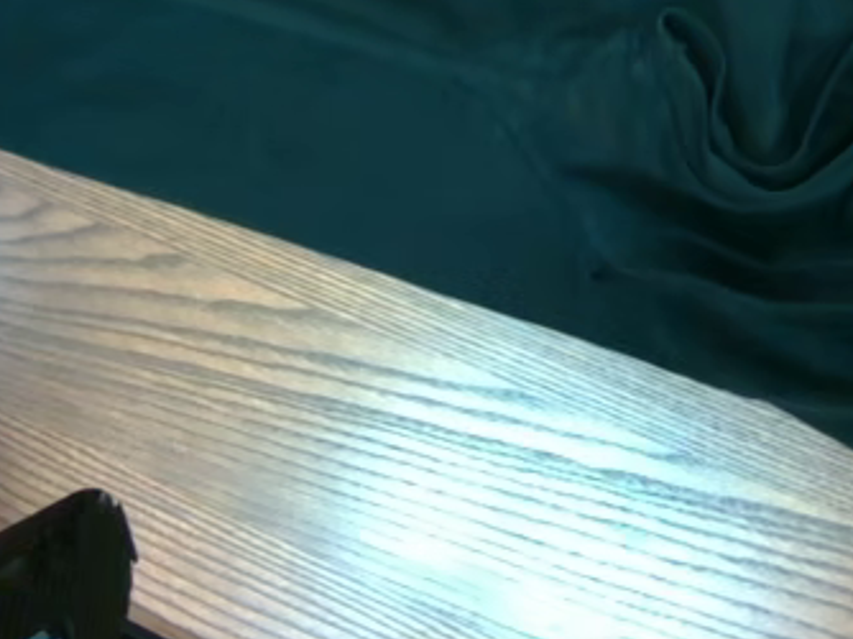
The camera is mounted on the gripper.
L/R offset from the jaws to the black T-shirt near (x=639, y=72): right by 46mm
